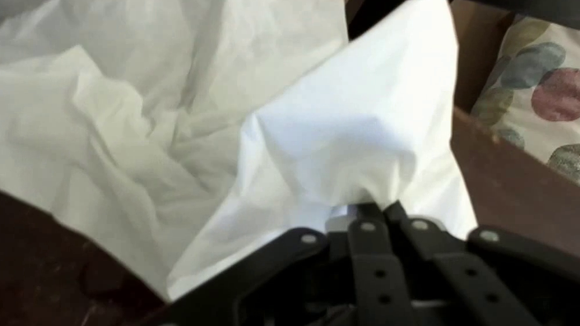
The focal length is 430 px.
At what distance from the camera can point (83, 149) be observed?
0.183 meters

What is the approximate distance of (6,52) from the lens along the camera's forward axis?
188 millimetres

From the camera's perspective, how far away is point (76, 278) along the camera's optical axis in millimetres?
186

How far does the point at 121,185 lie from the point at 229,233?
6.4 cm

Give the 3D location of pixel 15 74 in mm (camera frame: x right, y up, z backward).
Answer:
(-115, 37, -179)

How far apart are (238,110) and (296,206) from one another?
0.243ft

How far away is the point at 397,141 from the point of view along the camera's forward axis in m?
0.134

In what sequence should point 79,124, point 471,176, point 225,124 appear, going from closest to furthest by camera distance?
point 79,124
point 225,124
point 471,176

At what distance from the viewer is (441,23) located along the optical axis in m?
0.135

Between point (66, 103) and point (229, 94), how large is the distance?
7.0cm

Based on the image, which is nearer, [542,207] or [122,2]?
[122,2]

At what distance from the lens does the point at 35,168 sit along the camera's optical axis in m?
0.186

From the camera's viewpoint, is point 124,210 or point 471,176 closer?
point 124,210

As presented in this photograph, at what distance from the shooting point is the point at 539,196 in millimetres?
256

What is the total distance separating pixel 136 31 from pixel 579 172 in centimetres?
85.5

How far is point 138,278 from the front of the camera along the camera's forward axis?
0.191m

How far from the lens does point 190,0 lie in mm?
210

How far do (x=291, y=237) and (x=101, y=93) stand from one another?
0.116 m

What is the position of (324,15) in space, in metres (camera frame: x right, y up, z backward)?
(0.018, 0.077, -0.220)

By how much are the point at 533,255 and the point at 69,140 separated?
17.7cm

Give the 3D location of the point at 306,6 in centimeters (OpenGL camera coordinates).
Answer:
(0.8, 8.1, -21.9)

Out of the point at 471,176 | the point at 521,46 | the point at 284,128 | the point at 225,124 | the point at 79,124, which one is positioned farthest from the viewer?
the point at 521,46
